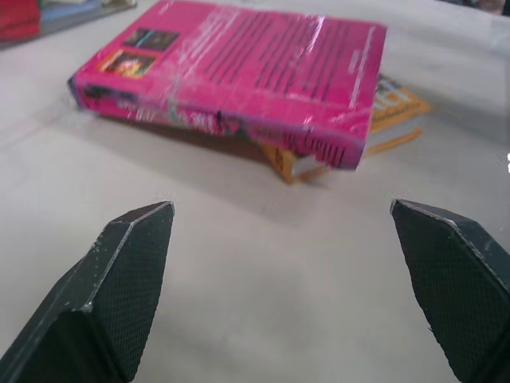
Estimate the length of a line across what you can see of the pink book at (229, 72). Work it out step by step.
Real span: about 22.3 cm
Edge pixels: (99, 50), (373, 98)
Apparent span = sqrt((373 - 99)^2 + (98 - 50)^2) = 278 px
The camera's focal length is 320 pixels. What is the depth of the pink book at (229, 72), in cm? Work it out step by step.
Distance = focal length * real span / apparent span = 320 * 22.3 / 278 = 25.7 cm
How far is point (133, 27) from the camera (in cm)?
28.6
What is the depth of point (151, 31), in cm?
28.0
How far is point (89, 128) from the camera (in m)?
0.253
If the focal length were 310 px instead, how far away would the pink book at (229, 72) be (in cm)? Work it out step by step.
Distance = focal length * real span / apparent span = 310 * 22.3 / 278 = 24.9 cm
